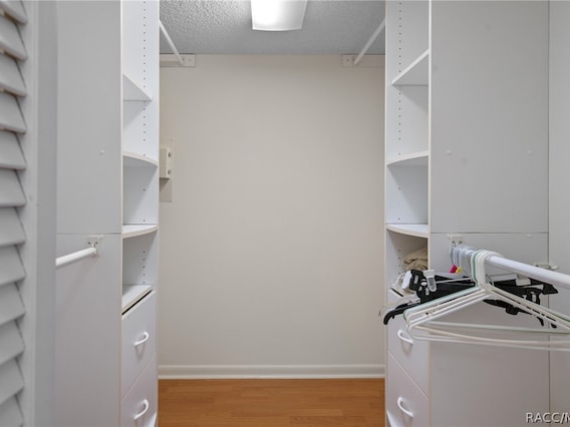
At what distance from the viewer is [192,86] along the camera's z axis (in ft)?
9.47

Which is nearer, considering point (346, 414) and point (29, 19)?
point (29, 19)

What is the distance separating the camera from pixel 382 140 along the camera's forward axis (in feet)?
9.64

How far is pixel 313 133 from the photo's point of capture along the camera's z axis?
2917 millimetres

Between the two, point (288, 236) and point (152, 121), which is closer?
point (152, 121)

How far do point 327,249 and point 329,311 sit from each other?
45 cm

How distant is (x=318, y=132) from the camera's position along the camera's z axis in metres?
2.92

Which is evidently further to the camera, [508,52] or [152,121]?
[152,121]

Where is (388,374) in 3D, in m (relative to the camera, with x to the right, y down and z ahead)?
(0.49, 0.76, 1.92)

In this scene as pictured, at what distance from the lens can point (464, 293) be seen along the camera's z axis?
1243 millimetres

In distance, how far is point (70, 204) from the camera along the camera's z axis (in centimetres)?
146

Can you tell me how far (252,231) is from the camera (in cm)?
291

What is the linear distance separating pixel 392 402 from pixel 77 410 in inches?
51.9

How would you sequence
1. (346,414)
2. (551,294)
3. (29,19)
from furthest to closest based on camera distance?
(346,414), (551,294), (29,19)

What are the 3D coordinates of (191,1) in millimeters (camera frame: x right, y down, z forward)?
(-503, -1138, 2169)

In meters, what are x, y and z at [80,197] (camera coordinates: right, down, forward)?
(-0.74, -0.06, 1.46)

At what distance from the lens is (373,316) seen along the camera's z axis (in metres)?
2.92

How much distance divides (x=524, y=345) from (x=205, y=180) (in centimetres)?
222

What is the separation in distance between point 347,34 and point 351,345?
2.12m

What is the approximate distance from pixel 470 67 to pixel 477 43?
9 centimetres

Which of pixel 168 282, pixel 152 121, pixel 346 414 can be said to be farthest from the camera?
pixel 168 282

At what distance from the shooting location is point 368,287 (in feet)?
9.62

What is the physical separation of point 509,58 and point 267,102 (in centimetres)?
173
